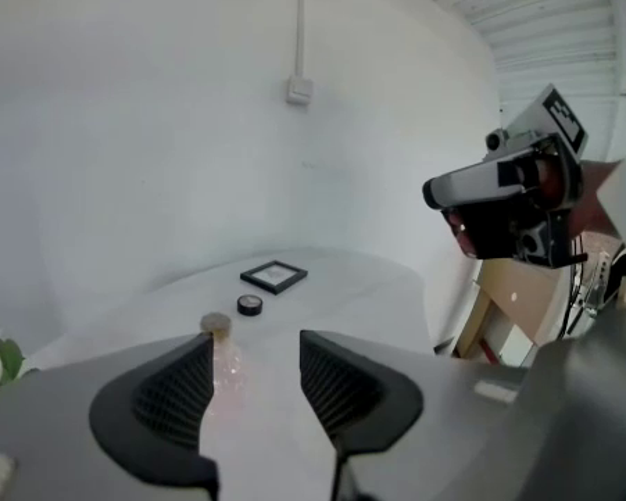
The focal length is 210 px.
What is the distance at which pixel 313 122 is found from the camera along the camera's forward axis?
729 mm

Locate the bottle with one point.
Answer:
(224, 361)

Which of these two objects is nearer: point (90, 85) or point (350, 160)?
point (90, 85)

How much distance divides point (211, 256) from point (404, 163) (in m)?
1.000

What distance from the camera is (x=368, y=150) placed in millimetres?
882

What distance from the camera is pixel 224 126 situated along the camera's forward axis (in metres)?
0.589

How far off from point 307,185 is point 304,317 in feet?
1.794

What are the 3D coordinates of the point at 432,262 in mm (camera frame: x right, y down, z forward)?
(793, 89, 1365)

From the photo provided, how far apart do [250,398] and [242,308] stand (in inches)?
6.84

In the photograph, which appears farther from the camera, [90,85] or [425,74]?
[425,74]

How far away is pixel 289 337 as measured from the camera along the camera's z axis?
13.12 inches

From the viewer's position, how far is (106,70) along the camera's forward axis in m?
0.326

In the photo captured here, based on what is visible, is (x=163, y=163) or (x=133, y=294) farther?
(x=133, y=294)

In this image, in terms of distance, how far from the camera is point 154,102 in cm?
45.4

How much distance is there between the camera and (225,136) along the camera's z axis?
60.1cm

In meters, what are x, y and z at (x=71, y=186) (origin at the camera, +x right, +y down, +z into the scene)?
(-0.790, -0.206, 0.388)

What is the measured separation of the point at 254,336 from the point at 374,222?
2.734ft

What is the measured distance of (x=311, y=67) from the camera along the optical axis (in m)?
0.659
